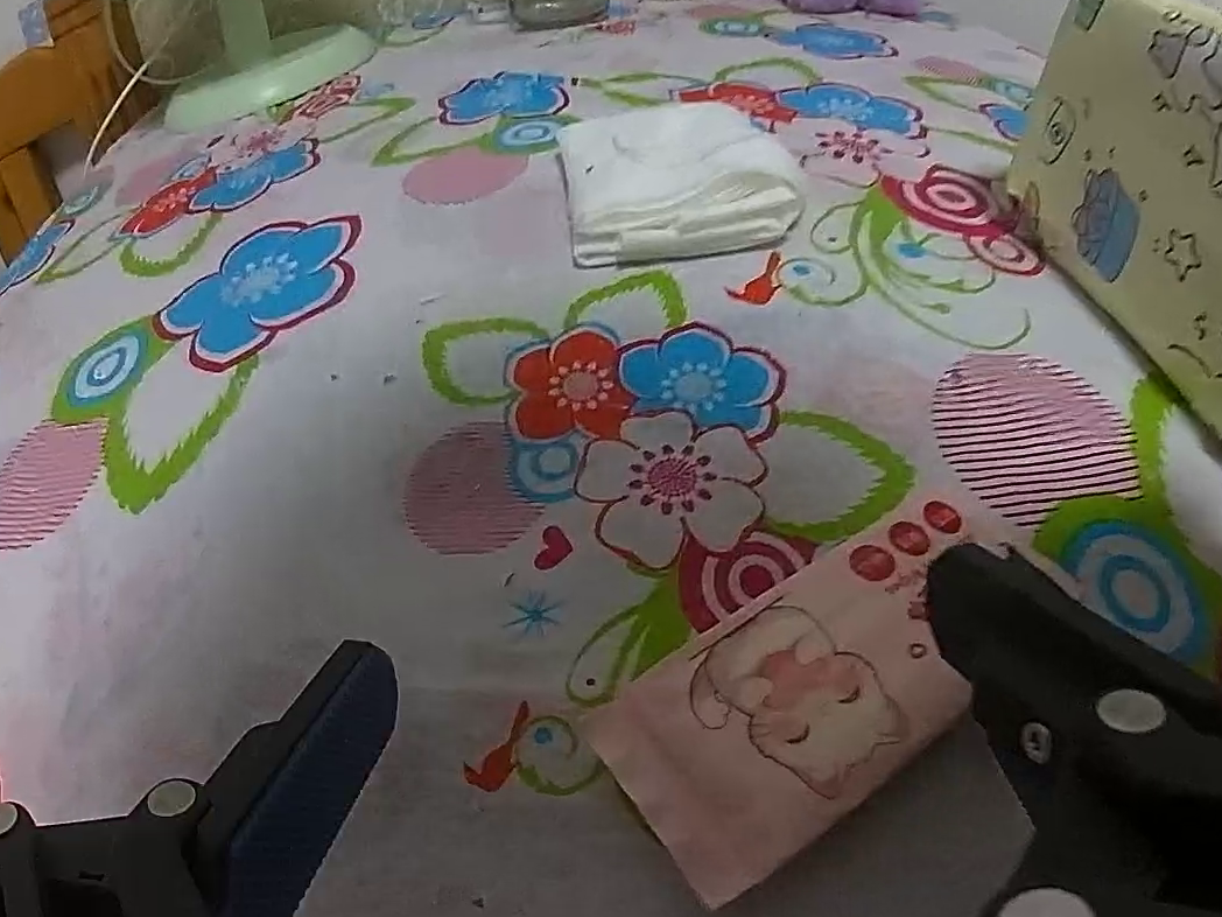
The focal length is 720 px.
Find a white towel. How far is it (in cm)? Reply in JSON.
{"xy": [689, 177], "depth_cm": 20.6}
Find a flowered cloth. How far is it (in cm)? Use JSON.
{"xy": [301, 383], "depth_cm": 18.1}
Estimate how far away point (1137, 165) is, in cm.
16.2
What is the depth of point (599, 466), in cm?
15.9
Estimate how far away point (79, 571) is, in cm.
13.5
